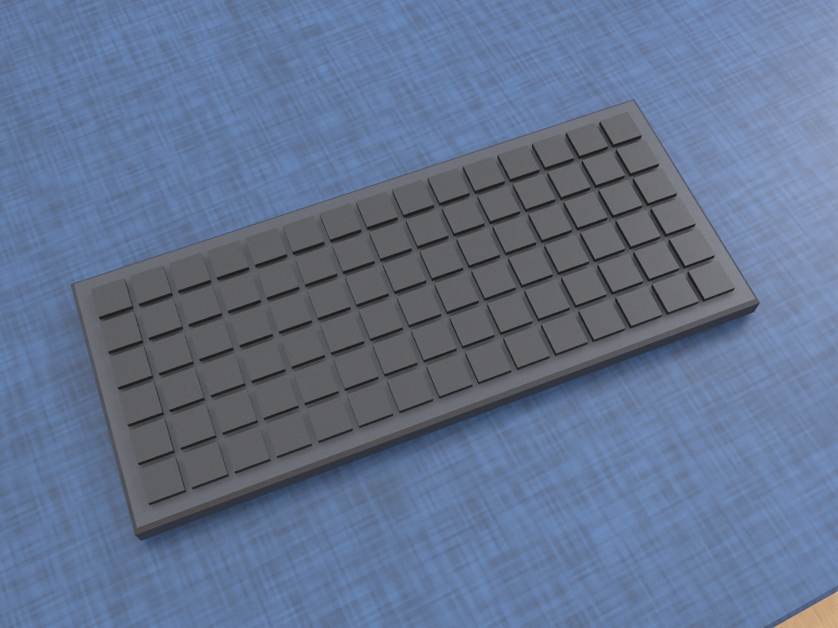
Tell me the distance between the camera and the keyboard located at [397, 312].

45.4 cm

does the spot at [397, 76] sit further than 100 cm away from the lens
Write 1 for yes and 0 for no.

0

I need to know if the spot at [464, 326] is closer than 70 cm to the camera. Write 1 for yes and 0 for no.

1

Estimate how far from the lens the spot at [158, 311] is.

45.3 cm

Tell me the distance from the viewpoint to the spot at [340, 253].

46.6 cm

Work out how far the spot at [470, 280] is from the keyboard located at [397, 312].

3.9 cm

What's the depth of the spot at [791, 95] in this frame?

52.6 cm

